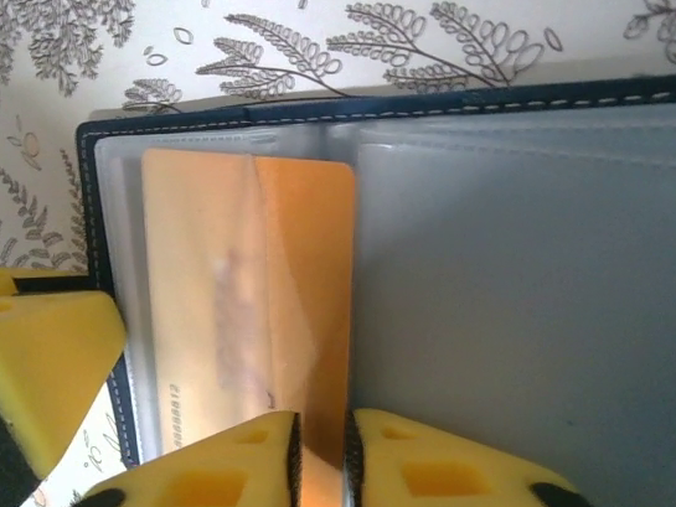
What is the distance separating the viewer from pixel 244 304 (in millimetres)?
102

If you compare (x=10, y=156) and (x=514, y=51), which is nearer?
(x=514, y=51)

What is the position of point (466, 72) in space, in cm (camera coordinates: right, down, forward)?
(2.1, -3.0, 8.0)

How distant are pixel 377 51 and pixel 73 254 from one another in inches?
4.42

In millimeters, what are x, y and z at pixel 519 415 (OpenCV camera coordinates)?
(31, 28, 84)

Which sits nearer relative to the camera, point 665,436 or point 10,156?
point 665,436

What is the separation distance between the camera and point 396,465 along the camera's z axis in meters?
0.069

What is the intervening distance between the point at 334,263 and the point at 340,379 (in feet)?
0.079

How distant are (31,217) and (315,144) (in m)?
0.113

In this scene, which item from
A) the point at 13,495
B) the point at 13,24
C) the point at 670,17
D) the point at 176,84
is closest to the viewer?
the point at 670,17

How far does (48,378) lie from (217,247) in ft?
0.142

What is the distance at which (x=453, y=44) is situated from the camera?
0.080 metres

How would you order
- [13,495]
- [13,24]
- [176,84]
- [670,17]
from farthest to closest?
1. [13,24]
2. [176,84]
3. [13,495]
4. [670,17]

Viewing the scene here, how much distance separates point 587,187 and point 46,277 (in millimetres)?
132

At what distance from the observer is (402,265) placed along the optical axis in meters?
0.088

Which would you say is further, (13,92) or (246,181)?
(13,92)

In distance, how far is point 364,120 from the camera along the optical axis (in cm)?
8.7

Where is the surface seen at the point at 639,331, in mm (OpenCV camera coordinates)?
(44, 11, 72)

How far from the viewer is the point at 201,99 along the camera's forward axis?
0.353ft

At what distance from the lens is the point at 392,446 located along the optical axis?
0.074 metres

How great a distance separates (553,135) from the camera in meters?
0.073

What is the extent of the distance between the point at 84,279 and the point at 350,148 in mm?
91

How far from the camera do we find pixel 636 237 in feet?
0.230
